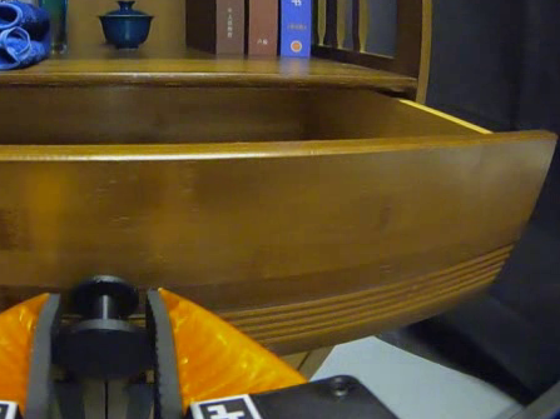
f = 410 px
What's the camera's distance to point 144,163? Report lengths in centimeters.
13.8 cm from the camera.
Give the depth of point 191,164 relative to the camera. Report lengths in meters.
0.145 m, roughly.
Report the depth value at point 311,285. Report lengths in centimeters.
It's 19.7 cm away.
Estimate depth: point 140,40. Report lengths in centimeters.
Point 140,40 sits about 44.6 cm away.
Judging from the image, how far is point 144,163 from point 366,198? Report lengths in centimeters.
approx 10.0 cm
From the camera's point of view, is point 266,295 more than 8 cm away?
yes
